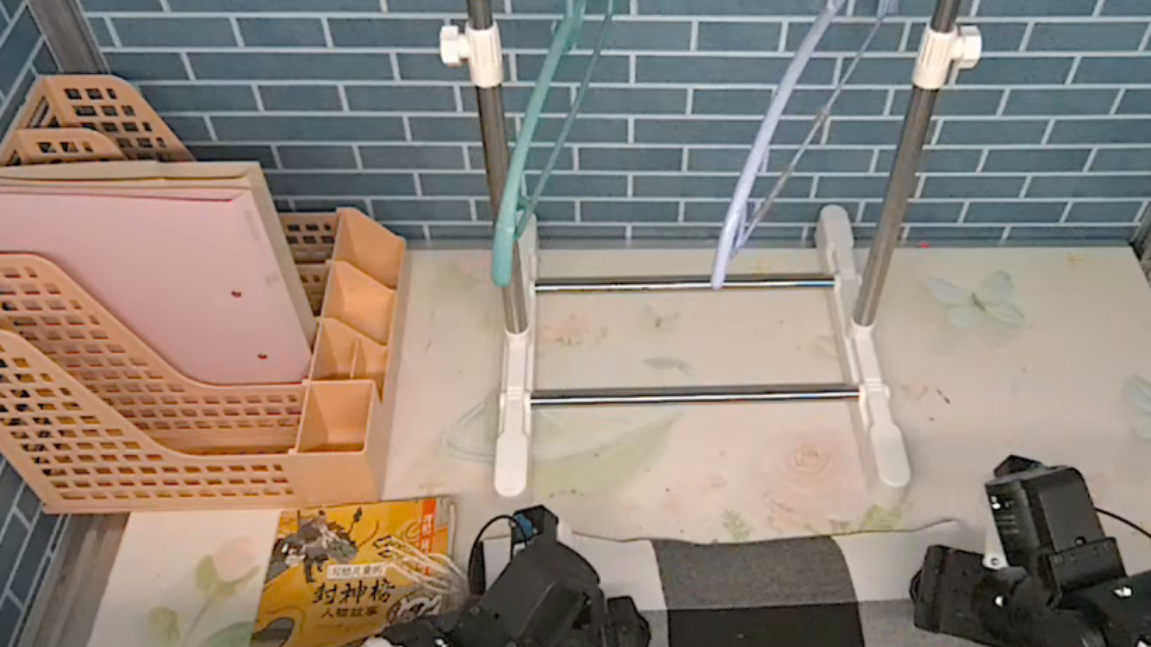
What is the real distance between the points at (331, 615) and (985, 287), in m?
0.81
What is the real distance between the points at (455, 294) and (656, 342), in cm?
24.9
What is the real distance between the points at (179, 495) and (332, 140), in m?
0.42
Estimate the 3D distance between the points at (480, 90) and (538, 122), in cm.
10.9
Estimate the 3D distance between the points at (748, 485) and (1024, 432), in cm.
31.2
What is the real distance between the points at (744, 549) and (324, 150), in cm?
64.1
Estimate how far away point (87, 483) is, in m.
0.97
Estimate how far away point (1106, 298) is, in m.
1.22
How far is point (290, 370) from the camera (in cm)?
99.0
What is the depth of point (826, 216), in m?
1.22
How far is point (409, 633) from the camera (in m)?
0.66
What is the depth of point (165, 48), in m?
1.06
